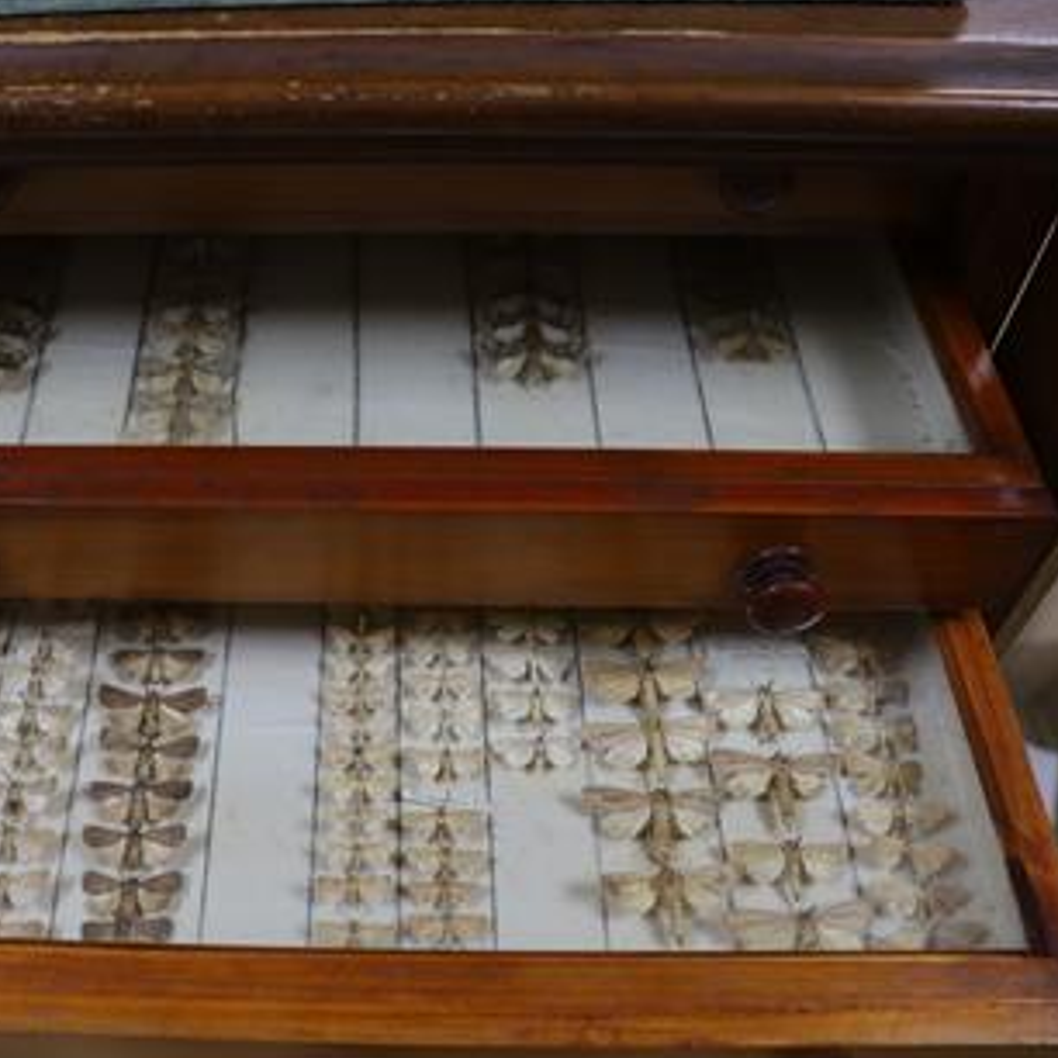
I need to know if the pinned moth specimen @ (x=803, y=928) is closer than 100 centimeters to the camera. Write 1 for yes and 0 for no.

1

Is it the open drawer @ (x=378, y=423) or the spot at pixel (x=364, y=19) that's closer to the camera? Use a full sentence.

Measured from the camera, the closer of the open drawer @ (x=378, y=423) and the spot at pixel (x=364, y=19) is the spot at pixel (x=364, y=19).

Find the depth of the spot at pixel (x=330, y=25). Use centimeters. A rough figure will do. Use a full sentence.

The distance between the lens and the spot at pixel (x=330, y=25) is 51 centimeters.

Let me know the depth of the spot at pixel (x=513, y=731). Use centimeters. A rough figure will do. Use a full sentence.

The depth at the spot at pixel (x=513, y=731) is 58 centimeters.

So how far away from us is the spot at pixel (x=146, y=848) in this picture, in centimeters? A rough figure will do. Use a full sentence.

Along the camera's viewing axis, the spot at pixel (x=146, y=848) is 57 centimeters out.

